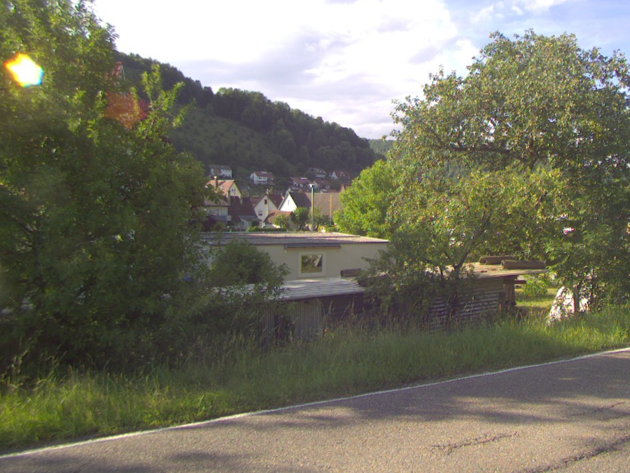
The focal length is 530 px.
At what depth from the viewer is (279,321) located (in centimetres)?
864

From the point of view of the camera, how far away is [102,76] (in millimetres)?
6188

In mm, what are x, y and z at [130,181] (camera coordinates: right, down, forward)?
(-2301, -674, 6981)

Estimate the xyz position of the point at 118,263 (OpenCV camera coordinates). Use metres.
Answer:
(-2.10, 0.29, 5.98)

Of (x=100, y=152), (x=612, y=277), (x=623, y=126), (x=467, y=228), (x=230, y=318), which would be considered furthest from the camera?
(x=623, y=126)

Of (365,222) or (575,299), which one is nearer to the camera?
(575,299)

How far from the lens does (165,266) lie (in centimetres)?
661

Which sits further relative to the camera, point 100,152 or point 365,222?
point 365,222

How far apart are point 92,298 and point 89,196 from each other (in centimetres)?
133

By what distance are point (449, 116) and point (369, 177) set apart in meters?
30.8

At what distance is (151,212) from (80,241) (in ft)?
2.97

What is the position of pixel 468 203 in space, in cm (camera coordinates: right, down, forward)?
(313, -66, 1040)

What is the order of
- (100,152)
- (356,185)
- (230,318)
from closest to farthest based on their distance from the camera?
(100,152), (230,318), (356,185)

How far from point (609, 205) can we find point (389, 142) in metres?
5.30

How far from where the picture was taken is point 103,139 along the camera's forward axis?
6.51 m

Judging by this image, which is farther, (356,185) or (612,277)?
(356,185)

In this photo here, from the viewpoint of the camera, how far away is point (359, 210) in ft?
147

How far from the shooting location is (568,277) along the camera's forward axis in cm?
1306

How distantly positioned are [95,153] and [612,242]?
10011 millimetres

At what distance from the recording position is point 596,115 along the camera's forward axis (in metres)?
11.2

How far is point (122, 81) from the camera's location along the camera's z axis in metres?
6.37

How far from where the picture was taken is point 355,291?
9.27 metres

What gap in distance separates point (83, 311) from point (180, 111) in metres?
3.14
